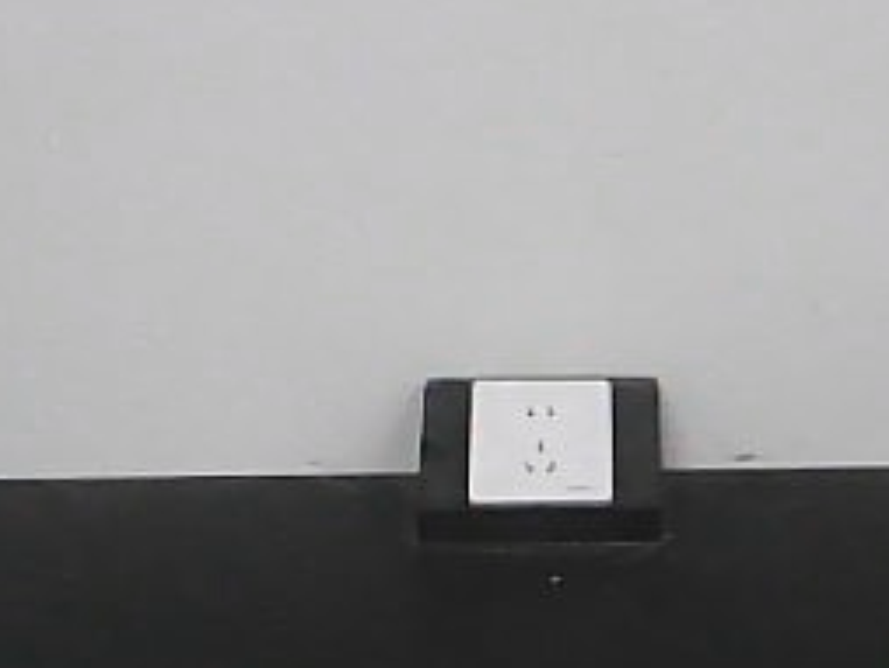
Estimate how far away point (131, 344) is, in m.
1.06
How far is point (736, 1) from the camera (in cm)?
98.7
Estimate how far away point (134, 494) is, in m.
1.10
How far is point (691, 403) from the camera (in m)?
1.10
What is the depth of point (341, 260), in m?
1.05
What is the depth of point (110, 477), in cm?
109.8
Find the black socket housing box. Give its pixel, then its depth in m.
(551, 459), 1.036 m
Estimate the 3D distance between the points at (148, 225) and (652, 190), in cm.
30.2
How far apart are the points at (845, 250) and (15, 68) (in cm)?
50.1
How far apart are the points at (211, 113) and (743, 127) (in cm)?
31.1
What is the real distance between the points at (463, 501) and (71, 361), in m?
0.27
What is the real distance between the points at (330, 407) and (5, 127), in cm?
25.4
